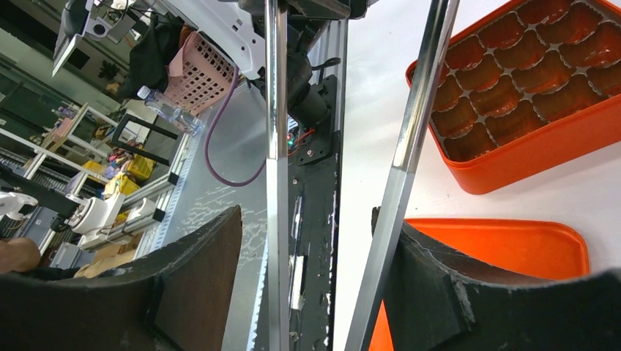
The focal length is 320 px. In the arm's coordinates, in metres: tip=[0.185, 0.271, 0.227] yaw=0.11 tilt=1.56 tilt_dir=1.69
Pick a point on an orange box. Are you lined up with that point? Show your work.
Orange box: at (578, 128)
Where the gripper would land if lowered straight down: (447, 313)
Gap right in the picture: about 0.151 m
Gap up in the picture: about 0.113 m
Picture right, in the arm's axes = (cos(yaw), sin(yaw)) = (cos(0.11), sin(0.11)) = (0.994, 0.110)
Picture up, in the arm's axes = (-sin(yaw), cos(yaw)) = (-0.110, 0.994)
Move = gap right * picture right + gap up * picture up = 0.151 * (0.994, 0.110) + 0.113 * (-0.110, 0.994) = (0.138, 0.129) m
New position = tip + move = (0.185, 0.271) + (0.138, 0.129) = (0.323, 0.400) m
Length of the move = sqrt(0.138^2 + 0.129^2) = 0.189 m
Lined up (within 0.02 m)? 0.189 >= 0.02, so no
